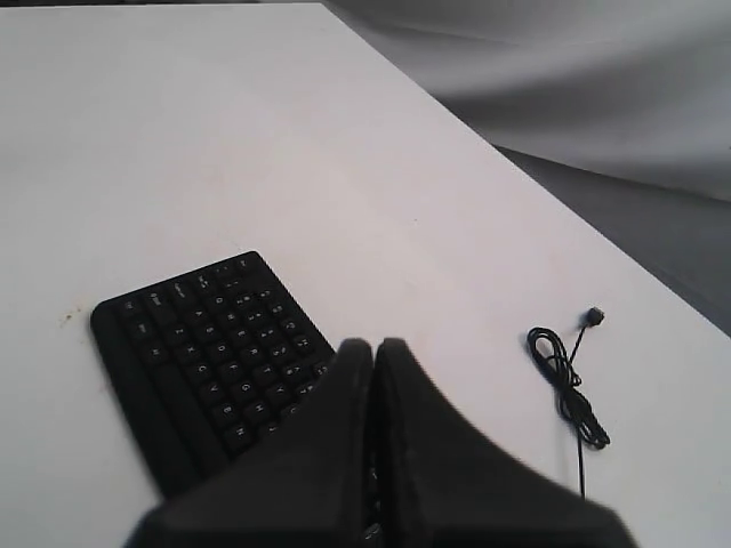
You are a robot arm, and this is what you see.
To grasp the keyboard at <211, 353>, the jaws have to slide left.
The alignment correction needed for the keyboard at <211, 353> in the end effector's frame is 11.1 cm to the left and 14.2 cm down.
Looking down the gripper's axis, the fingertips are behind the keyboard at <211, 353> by 26.2 cm.
